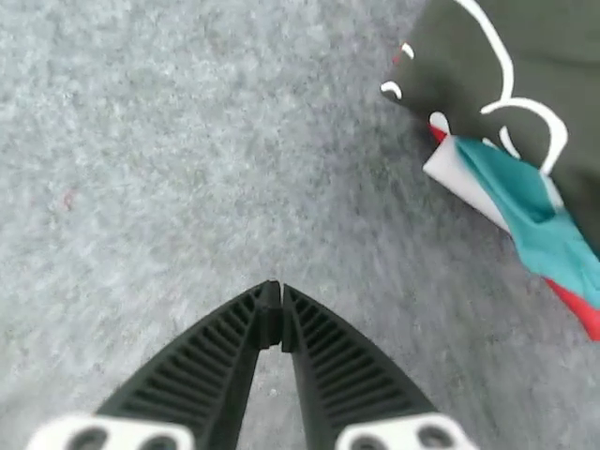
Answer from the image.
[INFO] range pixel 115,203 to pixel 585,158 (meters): 0.187
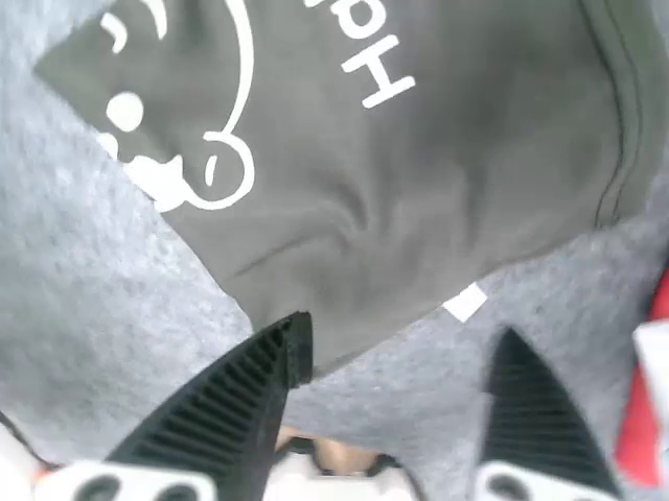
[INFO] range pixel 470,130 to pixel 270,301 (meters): 0.115
